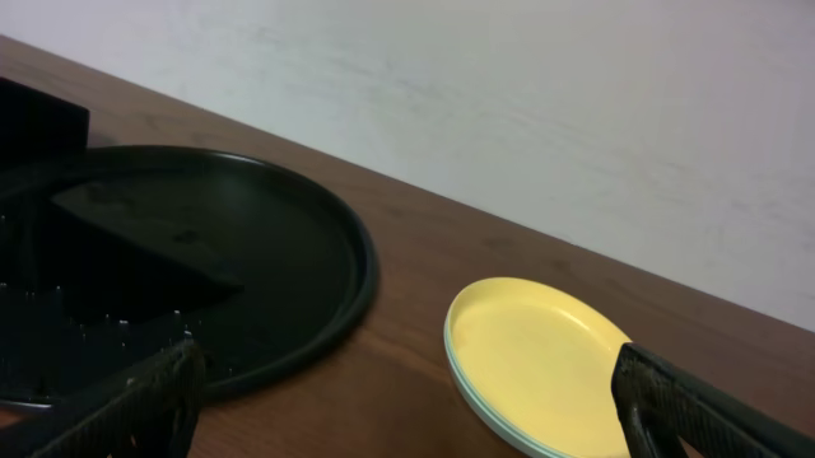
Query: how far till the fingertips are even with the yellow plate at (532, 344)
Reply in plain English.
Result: The fingertips would draw even with the yellow plate after a forward move of 0.230 metres.
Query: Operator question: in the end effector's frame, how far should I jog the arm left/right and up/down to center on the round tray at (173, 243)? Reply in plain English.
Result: To center the round tray at (173, 243) on the tool axis, the gripper moves 0.213 metres left and 0.099 metres down.
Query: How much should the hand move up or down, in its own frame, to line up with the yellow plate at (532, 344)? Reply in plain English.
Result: The up/down offset of the yellow plate at (532, 344) from the tool axis, in the tool frame, is 0.184 metres down.
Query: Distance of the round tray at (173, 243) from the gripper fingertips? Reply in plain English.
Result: Distance from the fingertips to the round tray at (173, 243): 0.353 metres.
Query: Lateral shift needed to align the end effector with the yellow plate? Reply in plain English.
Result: I need to move sideways to line up with the yellow plate, and the move is 0.117 metres right.
